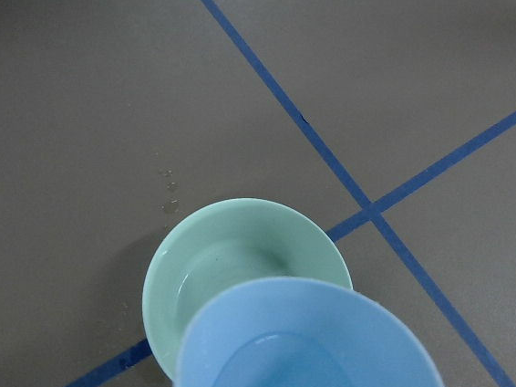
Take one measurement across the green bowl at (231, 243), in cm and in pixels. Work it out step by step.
Actual size ≈ 11.4 cm
Opposite edges: (143, 316), (319, 226)
Apparent size = √((319 - 143)² + (316 - 226)²) = 198 px
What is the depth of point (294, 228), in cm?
26.6
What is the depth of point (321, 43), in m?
0.395
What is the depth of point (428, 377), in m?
0.165
